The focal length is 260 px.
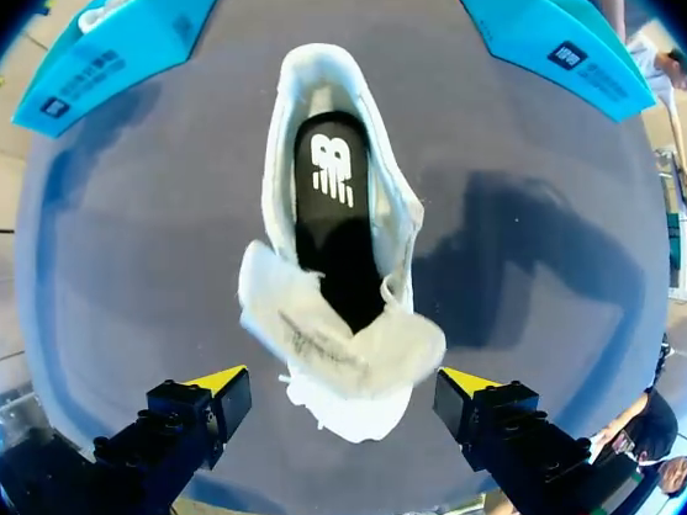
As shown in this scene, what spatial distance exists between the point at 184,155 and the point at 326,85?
0.177 m

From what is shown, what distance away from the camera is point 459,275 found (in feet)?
0.754

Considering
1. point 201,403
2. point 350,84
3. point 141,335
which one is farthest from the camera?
point 141,335

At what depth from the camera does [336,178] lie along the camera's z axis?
0.621 ft

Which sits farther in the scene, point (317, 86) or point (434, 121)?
point (434, 121)

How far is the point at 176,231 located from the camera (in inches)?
8.77

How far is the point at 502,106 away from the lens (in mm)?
234

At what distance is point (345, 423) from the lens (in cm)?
16.5

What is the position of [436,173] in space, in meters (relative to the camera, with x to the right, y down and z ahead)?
(0.088, -0.082, 0.230)

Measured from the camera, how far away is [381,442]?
226 millimetres

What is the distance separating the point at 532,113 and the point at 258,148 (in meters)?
0.339

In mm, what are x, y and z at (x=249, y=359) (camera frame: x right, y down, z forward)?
(-90, 96, 224)

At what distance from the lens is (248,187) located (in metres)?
0.225

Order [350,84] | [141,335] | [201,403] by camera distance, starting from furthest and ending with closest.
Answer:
[141,335], [350,84], [201,403]

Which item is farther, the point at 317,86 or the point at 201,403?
the point at 317,86

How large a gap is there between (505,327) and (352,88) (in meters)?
0.260

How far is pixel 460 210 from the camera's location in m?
0.230

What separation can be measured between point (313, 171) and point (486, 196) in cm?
17.2

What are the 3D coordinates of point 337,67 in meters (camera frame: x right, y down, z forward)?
(-0.003, -0.108, 0.118)

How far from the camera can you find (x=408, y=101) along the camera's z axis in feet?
0.755

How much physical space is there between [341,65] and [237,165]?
148 millimetres

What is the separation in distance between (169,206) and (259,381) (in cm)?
20.2

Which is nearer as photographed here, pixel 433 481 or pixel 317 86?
pixel 317 86
